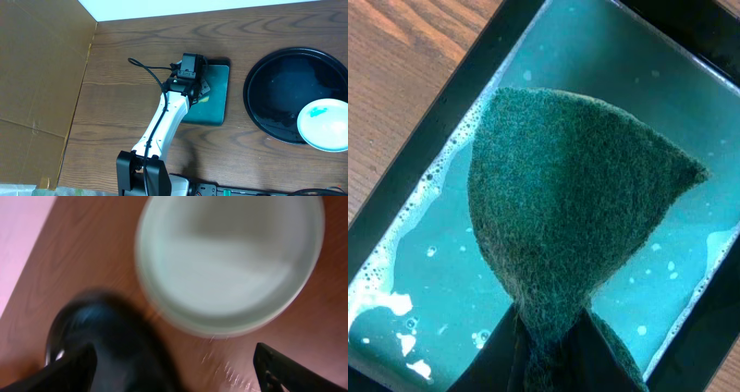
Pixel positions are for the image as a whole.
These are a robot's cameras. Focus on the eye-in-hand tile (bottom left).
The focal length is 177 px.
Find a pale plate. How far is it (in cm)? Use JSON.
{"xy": [231, 261], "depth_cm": 19.2}
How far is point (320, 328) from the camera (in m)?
0.16
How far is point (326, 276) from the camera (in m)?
0.15
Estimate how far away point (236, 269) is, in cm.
19.0
